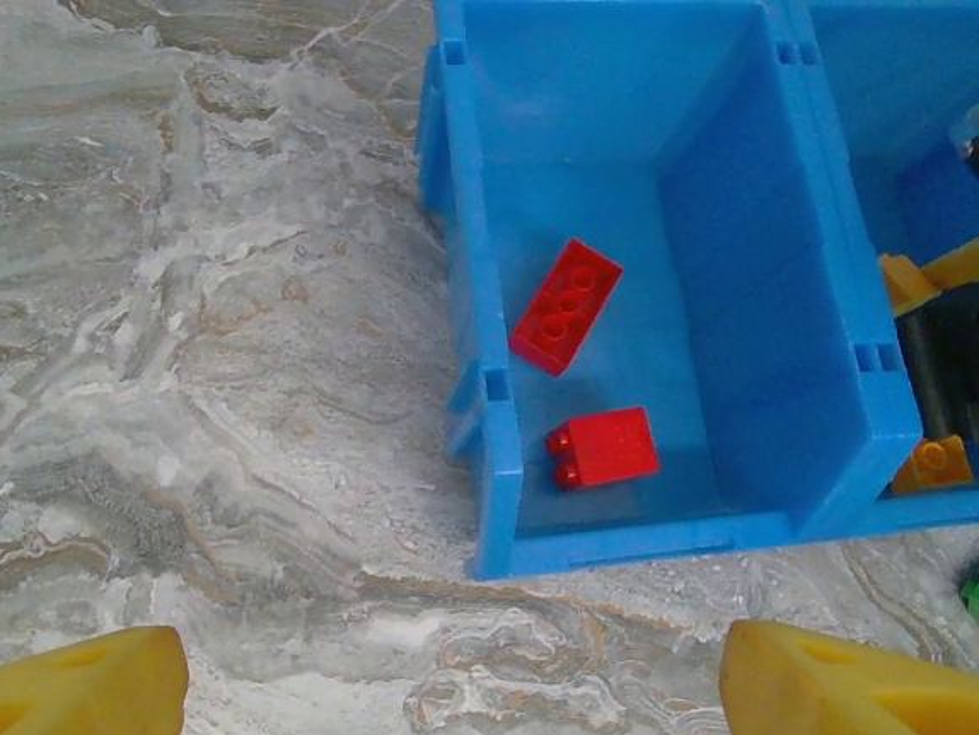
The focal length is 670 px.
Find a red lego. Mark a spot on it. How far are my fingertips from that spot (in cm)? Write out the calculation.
Where the fingertips would meet: at (450, 662), depth ≈ 9.3 cm
Red lego: at (563, 311), depth ≈ 34.7 cm
Ahead = object depth − fingertip depth = 34.7 − 9.3 = 25.4 cm
Right of the fingertips ≈ 6.2 cm
Down from the fingertips ≈ -8.6 cm
Straight-line distance = √(ahead² + right² + down²) = √(25.4² + 6.2² + (-8.6)²) = 27.5 cm
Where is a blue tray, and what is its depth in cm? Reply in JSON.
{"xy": [742, 152], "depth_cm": 30.4}
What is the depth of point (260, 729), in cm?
29.8
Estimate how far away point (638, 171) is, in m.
0.383
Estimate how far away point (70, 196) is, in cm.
34.5
